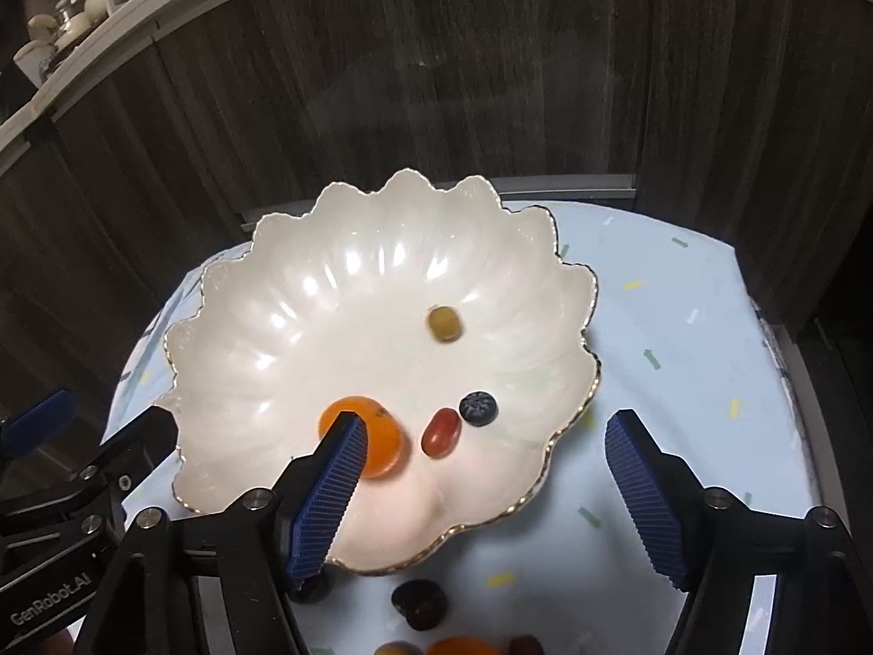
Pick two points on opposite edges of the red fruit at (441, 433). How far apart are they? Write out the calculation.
Actual size ≈ 3.1 cm
Edges: (428, 457), (455, 411)
Size in pixels = sqrt((455 - 428)^2 + (457 - 411)^2) = 53 px
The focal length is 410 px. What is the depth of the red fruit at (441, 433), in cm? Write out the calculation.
Distance from the camera = focal length * actual size / size in pixels = 410 * 3.1 / 53 = 24.0 cm
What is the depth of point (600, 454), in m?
0.22
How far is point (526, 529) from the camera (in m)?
0.20
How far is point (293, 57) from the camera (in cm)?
36.6
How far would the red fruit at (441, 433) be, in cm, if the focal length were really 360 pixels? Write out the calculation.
Distance from the camera = focal length * actual size / size in pixels = 360 * 3.1 / 53 = 21.1 cm
